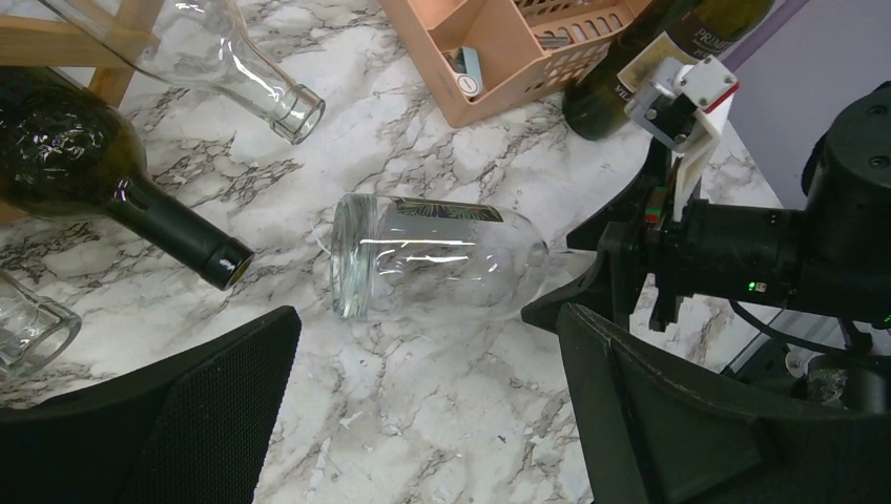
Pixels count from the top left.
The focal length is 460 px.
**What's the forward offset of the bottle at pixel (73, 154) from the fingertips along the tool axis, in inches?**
Approximately 4.3 in

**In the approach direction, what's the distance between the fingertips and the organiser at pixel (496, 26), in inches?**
Approximately 14.0 in

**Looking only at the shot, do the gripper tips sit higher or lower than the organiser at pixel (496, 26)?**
Lower

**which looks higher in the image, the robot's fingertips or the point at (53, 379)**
The robot's fingertips

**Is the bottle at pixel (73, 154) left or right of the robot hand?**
Left

